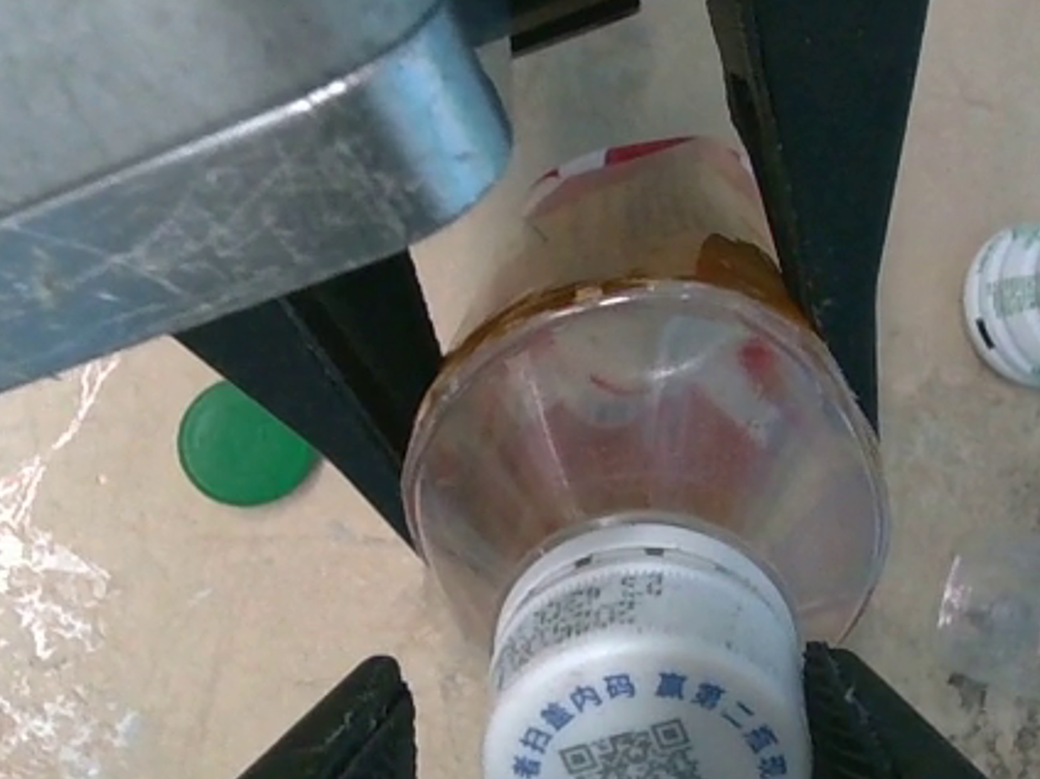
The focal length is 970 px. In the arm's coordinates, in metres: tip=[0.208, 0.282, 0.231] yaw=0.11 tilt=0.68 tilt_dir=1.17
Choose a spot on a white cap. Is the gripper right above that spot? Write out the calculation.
White cap: at (650, 745)
Going straight down, the gripper lands at: (607, 703)
Gap right in the image ~ 0.000 m
Gap up in the image ~ -0.001 m
Image right, in the arm's axes = (cos(yaw), sin(yaw)) = (cos(0.11), sin(0.11)) = (0.994, 0.110)
Image up, in the arm's axes = (-sin(yaw), cos(yaw)) = (-0.110, 0.994)
Move = gap right * image right + gap up * image up = 0.000 * (0.994, 0.110) + (-0.001) * (-0.110, 0.994) = (0.000, -0.001) m
Target = tip + move = (0.208, 0.282) + (0.000, -0.001) = (0.208, 0.281) m
Distance to move = sqrt(0.000**2 + (-0.001)**2) = 0.001 m
Lined up (within 0.02 m)? 0.001 < 0.02, so yes
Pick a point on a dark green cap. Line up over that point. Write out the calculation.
Dark green cap: at (249, 443)
Going straight down, the gripper lands at: (607, 703)
Gap right in the image ~ -0.031 m
Gap up in the image ~ 0.033 m
Image right, in the arm's axes = (cos(yaw), sin(yaw)) = (cos(0.11), sin(0.11)) = (0.994, 0.110)
Image up, in the arm's axes = (-sin(yaw), cos(yaw)) = (-0.110, 0.994)
Move = gap right * image right + gap up * image up = -0.031 * (0.994, 0.110) + 0.033 * (-0.110, 0.994) = (-0.034, 0.029) m
Target = tip + move = (0.208, 0.282) + (-0.034, 0.029) = (0.174, 0.311) m
Distance to move = sqrt((-0.034)**2 + 0.029**2) = 0.045 m
Already lined up (within 0.02 m)? 0.045 >= 0.02, so no
